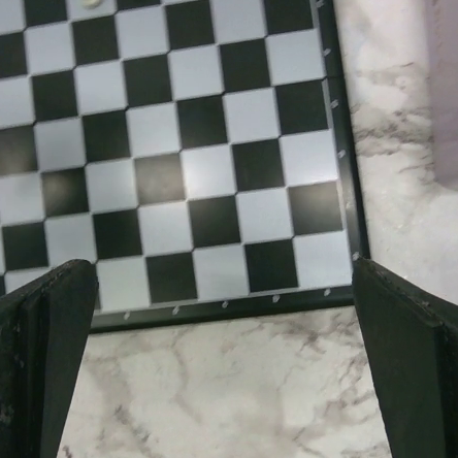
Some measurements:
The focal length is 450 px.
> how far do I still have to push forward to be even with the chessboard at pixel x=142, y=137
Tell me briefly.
Approx. 141 millimeters.
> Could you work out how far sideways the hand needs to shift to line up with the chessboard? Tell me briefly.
Looks like 56 millimeters to the left.
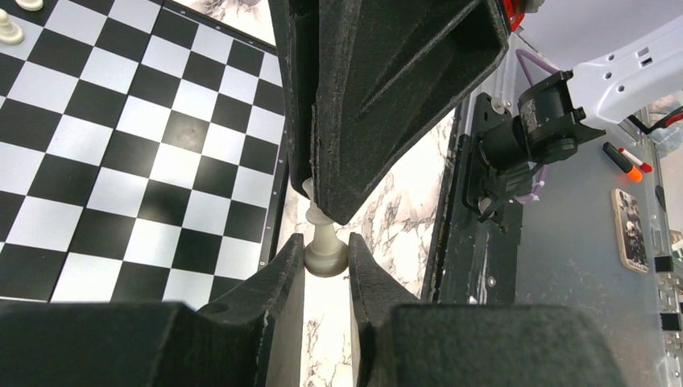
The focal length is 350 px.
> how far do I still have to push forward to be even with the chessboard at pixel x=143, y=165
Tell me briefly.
Approx. 110 millimeters.
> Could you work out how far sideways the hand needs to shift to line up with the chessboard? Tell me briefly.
Looks like 147 millimeters to the left.
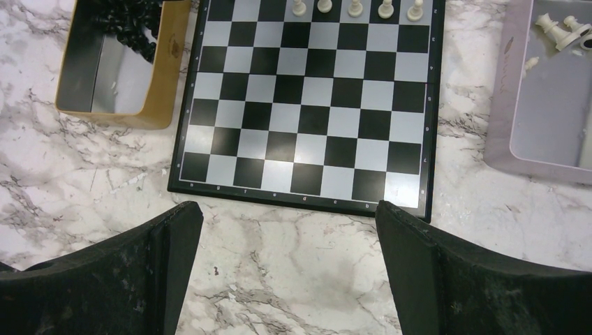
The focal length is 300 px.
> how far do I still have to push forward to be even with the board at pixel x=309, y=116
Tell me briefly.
Approx. 170 millimeters.
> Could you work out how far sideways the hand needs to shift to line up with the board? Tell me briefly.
Looks like 18 millimeters to the right.
